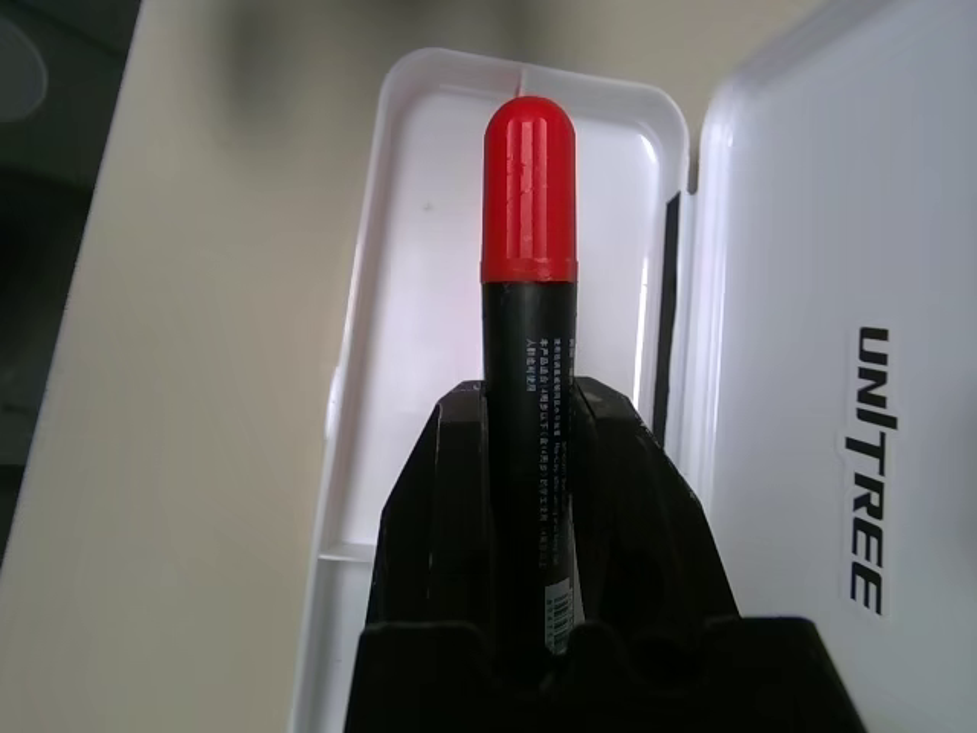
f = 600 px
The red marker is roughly 0.015 m across.
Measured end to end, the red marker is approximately 0.097 m.
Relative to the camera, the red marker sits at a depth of 0.103 m.
